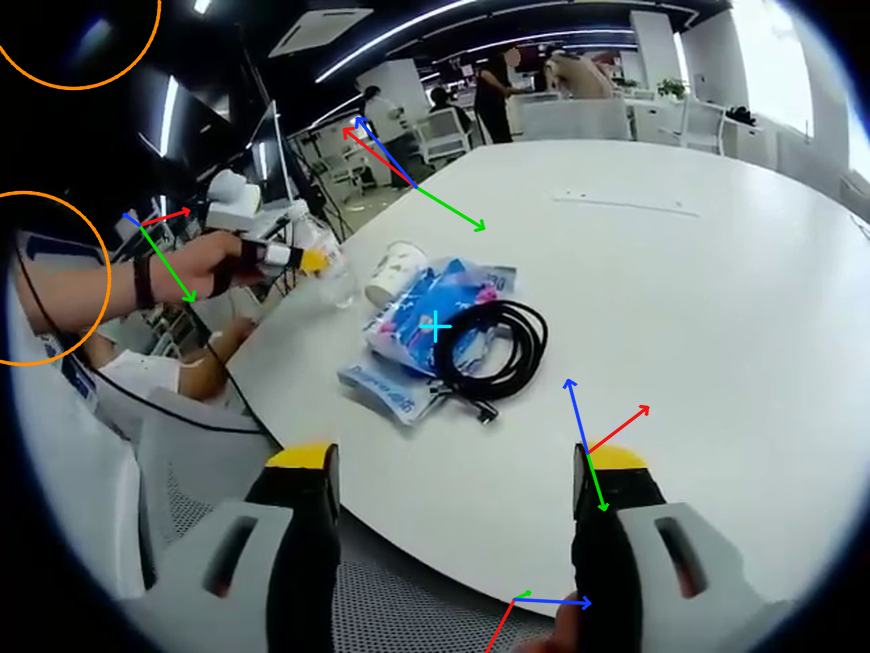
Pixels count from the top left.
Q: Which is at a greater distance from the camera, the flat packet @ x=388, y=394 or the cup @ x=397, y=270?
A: The cup.
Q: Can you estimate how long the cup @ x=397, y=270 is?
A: 0.094 metres.
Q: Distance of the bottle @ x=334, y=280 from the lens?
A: 0.390 metres.
